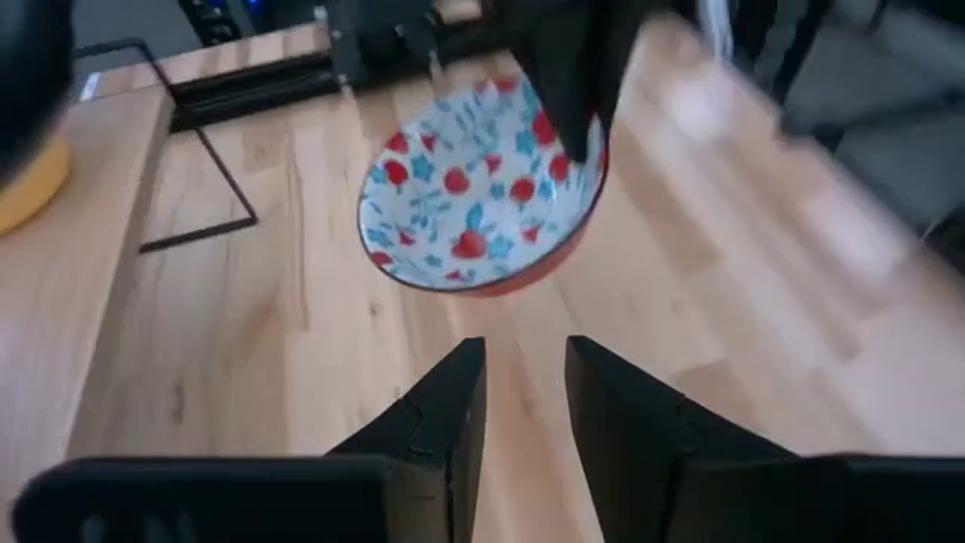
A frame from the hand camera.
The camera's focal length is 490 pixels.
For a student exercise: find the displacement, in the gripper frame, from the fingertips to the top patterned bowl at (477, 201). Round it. left by 2cm / up by 0cm / forward by 17cm
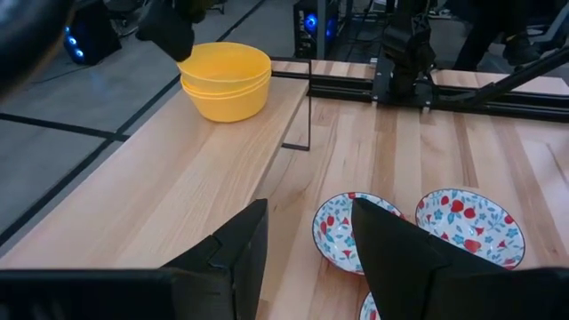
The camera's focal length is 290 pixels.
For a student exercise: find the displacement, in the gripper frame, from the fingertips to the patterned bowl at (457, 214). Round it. right by 23cm / down by 15cm / forward by 26cm
